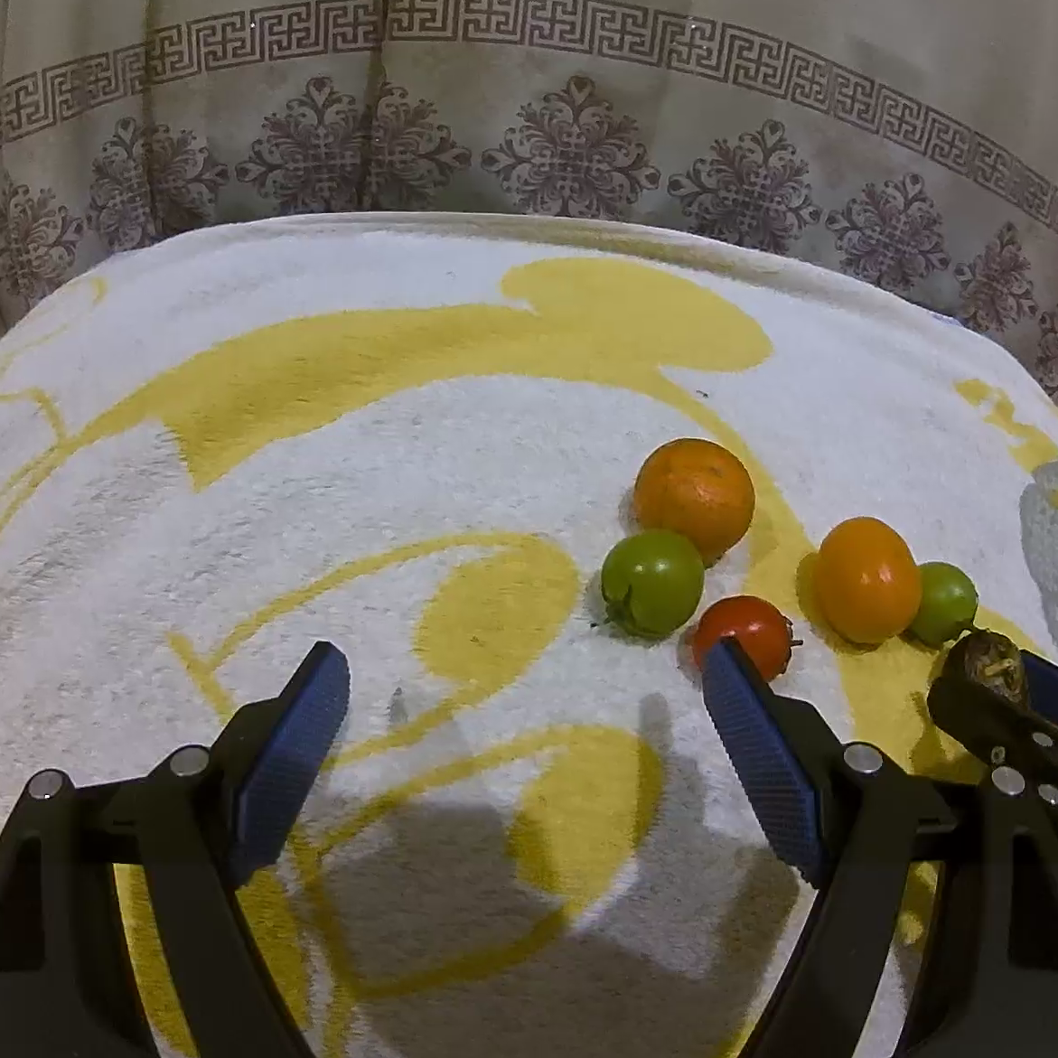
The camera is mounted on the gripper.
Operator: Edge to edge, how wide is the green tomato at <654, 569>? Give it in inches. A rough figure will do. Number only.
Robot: 1
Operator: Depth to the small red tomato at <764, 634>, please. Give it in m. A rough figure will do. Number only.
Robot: 0.13
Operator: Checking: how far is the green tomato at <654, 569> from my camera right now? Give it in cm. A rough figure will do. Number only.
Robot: 14
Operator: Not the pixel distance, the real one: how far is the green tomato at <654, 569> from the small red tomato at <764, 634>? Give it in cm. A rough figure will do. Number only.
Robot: 4
